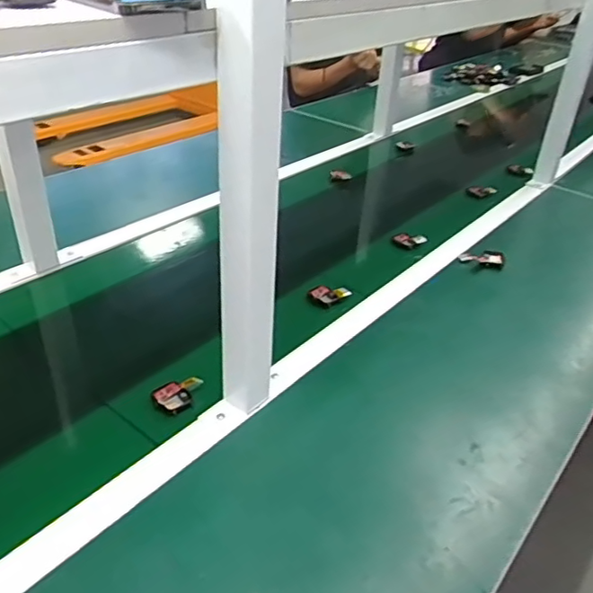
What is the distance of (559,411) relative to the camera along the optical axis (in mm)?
675

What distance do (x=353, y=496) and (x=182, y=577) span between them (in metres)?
0.18

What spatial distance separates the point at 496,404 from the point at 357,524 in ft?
0.79

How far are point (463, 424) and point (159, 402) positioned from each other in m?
0.34

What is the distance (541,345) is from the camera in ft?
2.46

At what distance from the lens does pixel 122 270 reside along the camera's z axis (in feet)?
3.04

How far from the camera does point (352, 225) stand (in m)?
1.52

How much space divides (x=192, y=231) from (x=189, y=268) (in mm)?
104

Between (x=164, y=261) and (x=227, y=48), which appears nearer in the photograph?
(x=227, y=48)

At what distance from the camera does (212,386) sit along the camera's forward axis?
67.2 cm

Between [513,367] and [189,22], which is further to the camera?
[513,367]

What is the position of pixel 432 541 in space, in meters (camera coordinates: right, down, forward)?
(0.127, 0.229, 0.537)

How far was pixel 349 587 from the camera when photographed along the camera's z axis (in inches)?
19.45

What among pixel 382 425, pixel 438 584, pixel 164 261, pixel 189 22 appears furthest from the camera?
pixel 164 261

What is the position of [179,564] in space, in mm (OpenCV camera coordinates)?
(-103, 236, 506)

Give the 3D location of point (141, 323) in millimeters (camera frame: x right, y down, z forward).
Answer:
(-261, 46, 968)

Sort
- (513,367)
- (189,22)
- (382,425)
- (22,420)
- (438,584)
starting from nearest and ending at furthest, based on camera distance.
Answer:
(189,22), (438,584), (382,425), (513,367), (22,420)

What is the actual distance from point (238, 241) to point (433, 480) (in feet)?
1.04

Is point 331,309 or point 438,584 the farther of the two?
point 331,309

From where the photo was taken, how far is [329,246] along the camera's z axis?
1629 millimetres

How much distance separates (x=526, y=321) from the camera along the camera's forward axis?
31.57 inches

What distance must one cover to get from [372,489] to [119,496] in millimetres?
248

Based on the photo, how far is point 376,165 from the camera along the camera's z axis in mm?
1445
